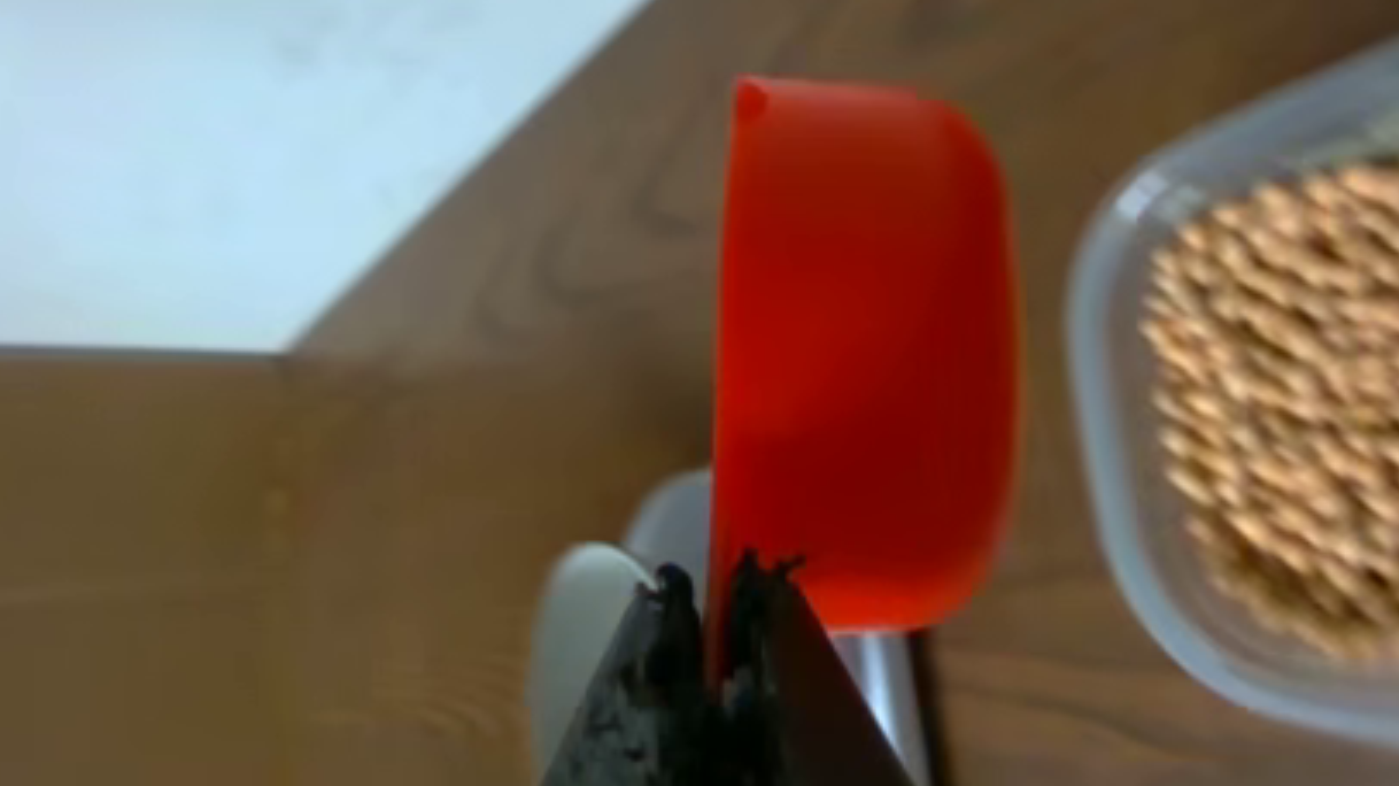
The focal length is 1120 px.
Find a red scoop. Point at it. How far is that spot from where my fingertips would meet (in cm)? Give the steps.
Where the fingertips would meet: at (682, 684), depth ≈ 9.5 cm
Red scoop: at (870, 298), depth ≈ 10.7 cm
Ahead = object depth − fingertip depth = 10.7 − 9.5 = 1.2 cm
Right of the fingertips ≈ 1.8 cm
Down from the fingertips ≈ -3.2 cm
Distance = √(ahead² + right² + down²) = √(1.2² + 1.8² + (-3.2)²) = 3.9 cm
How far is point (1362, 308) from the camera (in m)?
0.217
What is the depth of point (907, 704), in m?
0.365
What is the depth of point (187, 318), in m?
1.006
